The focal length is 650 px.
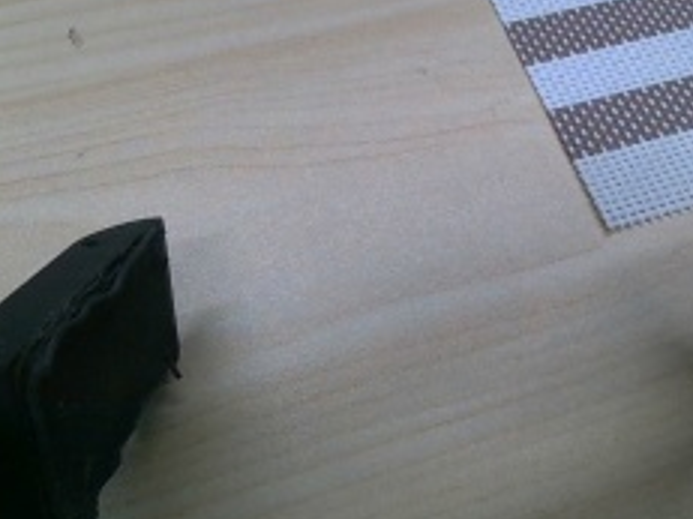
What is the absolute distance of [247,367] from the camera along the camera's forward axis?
0.335 feet

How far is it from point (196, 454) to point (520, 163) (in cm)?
7.2

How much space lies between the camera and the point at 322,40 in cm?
12.9

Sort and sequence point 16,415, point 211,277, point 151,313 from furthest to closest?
point 211,277, point 151,313, point 16,415

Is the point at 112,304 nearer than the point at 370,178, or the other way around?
the point at 112,304

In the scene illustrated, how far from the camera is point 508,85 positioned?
0.122 metres

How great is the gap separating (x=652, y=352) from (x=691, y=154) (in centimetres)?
3.9

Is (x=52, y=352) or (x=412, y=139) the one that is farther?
(x=412, y=139)

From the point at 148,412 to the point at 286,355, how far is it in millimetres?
22

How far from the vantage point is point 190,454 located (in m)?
0.097

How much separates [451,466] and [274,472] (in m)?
0.025

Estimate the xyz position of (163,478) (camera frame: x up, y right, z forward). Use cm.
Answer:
(-3.1, -2.6, 9.6)

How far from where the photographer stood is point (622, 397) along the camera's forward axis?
9.7cm

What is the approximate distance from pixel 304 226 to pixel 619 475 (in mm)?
62

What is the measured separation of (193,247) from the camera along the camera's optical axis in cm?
11.1

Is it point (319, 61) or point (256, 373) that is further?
point (319, 61)

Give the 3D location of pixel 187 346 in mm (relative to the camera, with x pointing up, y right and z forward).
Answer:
(-13, -25, 104)

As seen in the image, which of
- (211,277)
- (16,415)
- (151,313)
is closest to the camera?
(16,415)

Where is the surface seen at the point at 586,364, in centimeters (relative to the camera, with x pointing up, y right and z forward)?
(-1.6, 3.7, 9.9)

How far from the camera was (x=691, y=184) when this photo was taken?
11.0 cm

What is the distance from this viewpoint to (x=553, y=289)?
0.104m

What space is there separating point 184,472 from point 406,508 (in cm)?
3.2

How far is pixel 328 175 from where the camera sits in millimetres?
116
